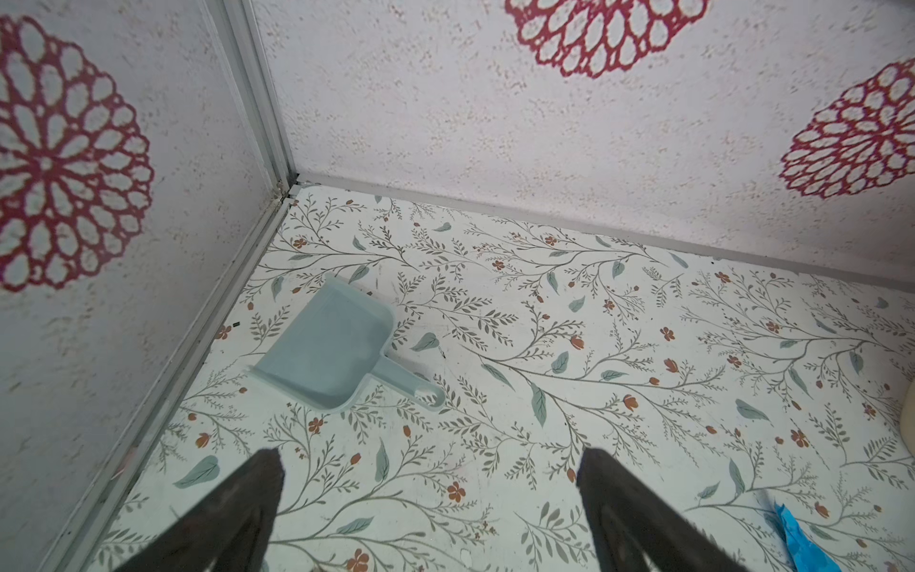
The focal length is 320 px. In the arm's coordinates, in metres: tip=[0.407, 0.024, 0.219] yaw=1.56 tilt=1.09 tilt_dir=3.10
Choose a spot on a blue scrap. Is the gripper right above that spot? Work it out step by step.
Blue scrap: pixel (797, 540)
Where the gripper would land: (411, 511)
Gap right in the picture ≈ 0.327 m
Gap up in the picture ≈ -0.019 m
Picture right, in the arm's axes = (cos(yaw), sin(yaw)) = (cos(1.56), sin(1.56)) = (0.011, 1.000)
Picture up, in the arm's axes = (-sin(yaw), cos(yaw)) = (-1.000, 0.011)
Move = gap right × picture right + gap up × picture up = 0.327 × (0.011, 1.000) + (-0.019) × (-1.000, 0.011) = (0.023, 0.327) m
Target = tip + move = (0.407, 0.024) + (0.023, 0.327) = (0.430, 0.351) m
Length of the move = √(0.023² + 0.327²) = 0.328 m
Lined up (within 0.02 m)? 0.328 ≥ 0.02, so no
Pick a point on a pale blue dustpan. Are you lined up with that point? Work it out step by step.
Pale blue dustpan: pixel (331, 347)
Where the gripper would land: (411, 511)
Gap right in the picture ≈ -0.088 m
Gap up in the picture ≈ 0.138 m
Picture right, in the arm's axes = (cos(yaw), sin(yaw)) = (cos(1.56), sin(1.56)) = (0.011, 1.000)
Picture up, in the arm's axes = (-sin(yaw), cos(yaw)) = (-1.000, 0.011)
Move = gap right × picture right + gap up × picture up = -0.088 × (0.011, 1.000) + 0.138 × (-1.000, 0.011) = (-0.139, -0.086) m
Target = tip + move = (0.407, 0.024) + (-0.139, -0.086) = (0.268, -0.062) m
Length of the move = √((-0.139)² + (-0.086)²) = 0.163 m
Lined up (within 0.02 m)? 0.163 ≥ 0.02, so no
